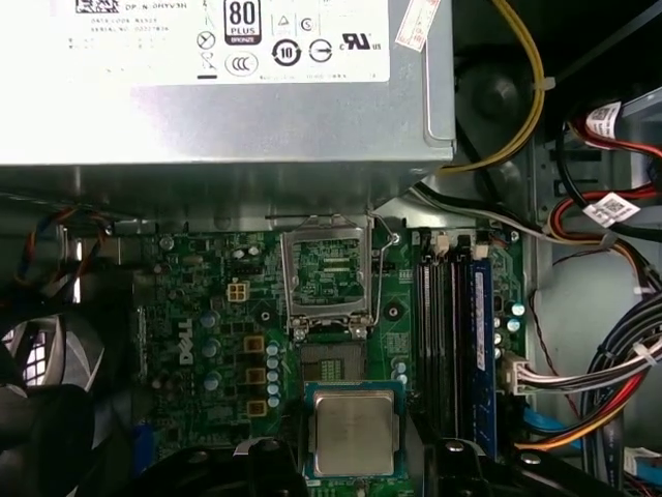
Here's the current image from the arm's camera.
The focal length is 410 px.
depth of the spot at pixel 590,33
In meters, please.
0.216 m.
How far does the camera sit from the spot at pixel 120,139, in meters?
0.096 m.
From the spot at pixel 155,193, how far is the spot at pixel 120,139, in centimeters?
5.1 cm.
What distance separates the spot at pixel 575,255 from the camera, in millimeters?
260 mm.
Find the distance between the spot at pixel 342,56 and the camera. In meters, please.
0.099 m.
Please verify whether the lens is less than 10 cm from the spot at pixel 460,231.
Nope.
